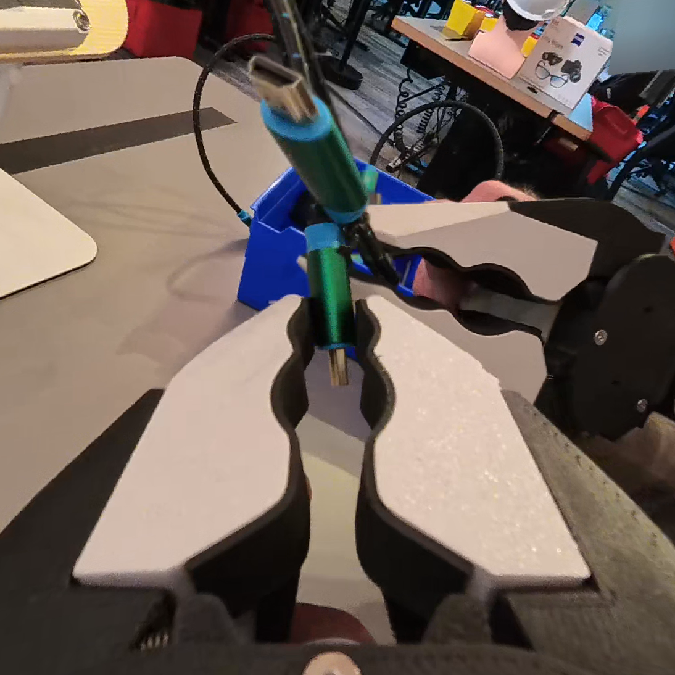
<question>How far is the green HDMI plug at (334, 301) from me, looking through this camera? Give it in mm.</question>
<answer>Around 127 mm.</answer>
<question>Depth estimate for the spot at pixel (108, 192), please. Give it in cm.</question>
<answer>Around 51.1 cm.</answer>
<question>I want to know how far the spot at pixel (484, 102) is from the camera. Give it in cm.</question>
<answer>Around 173.6 cm.</answer>
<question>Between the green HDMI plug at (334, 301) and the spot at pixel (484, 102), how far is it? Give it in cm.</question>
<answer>Around 187.1 cm.</answer>
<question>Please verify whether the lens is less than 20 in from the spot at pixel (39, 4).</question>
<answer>Yes.</answer>
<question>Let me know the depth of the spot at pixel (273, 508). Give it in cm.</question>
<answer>Around 7.1 cm.</answer>
